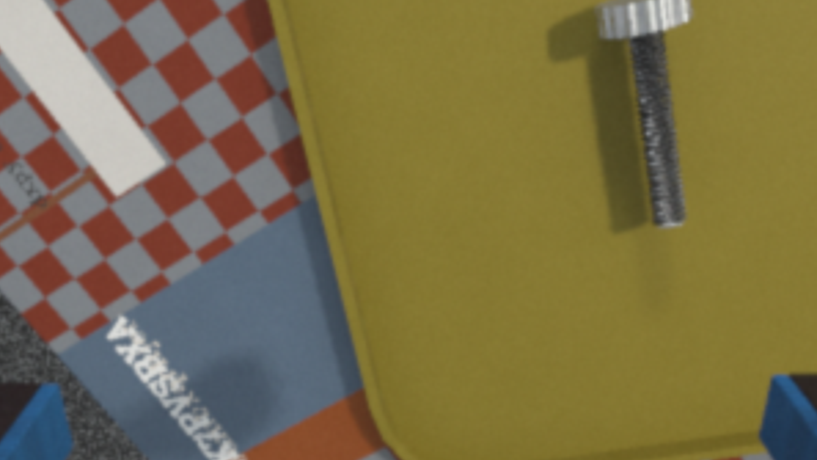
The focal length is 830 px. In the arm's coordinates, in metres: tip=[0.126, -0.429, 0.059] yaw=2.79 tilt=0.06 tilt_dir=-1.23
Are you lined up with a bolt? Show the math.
Bolt: at (653, 86)
Spot straight below the gripper: (432, 155)
Offset right in the picture ≈ 0.060 m
Offset up in the picture ≈ 0.023 m
Picture right, in the arm's axes = (cos(yaw), sin(yaw)) = (cos(2.79), sin(2.79)) = (-0.939, 0.344)
Picture up, in the arm's axes = (-sin(yaw), cos(yaw)) = (-0.344, -0.939)
Move = offset right × picture right + offset up × picture up = 0.060 × (-0.939, 0.344) + 0.023 × (-0.344, -0.939) = (-0.064, -0.001) m
Goal = tip + move = (0.126, -0.429) + (-0.064, -0.001) = (0.062, -0.430) m
Distance to move = √((-0.064)² + (-0.001)²) = 0.064 m
Lined up (within 0.02 m)? 0.064 ≥ 0.02, so no
